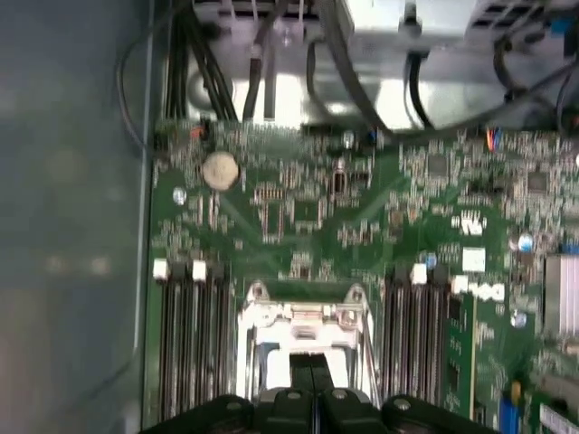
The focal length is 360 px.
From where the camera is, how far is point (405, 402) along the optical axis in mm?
102

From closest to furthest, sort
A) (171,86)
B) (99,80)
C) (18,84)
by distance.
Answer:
(18,84), (99,80), (171,86)

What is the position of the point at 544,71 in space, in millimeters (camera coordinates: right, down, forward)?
(159, -92, 219)

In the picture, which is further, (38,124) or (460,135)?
(460,135)

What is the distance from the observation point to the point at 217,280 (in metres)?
0.189

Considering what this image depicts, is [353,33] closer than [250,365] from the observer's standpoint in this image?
Yes

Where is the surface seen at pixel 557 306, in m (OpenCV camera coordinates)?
(0.147, 0.047, 0.193)

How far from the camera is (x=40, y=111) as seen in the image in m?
0.115

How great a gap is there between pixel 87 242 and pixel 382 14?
14.2 cm

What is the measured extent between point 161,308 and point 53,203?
0.305 feet

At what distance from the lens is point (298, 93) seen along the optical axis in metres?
0.218

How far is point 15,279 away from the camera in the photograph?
107 millimetres

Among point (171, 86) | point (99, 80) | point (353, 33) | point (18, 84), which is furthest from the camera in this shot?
point (171, 86)

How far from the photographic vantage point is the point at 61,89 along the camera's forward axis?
12.6 centimetres

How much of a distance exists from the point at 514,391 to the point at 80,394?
0.215 metres

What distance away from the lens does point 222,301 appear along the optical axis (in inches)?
7.88

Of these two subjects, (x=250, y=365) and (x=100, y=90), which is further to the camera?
(x=250, y=365)

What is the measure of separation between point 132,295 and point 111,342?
27mm

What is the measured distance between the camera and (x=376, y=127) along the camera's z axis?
173 mm

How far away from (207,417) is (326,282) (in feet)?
0.394

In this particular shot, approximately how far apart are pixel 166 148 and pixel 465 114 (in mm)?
178

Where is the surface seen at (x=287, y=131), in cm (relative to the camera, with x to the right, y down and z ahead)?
(0.0, -5.1, 20.4)

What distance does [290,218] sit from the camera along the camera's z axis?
0.203 meters
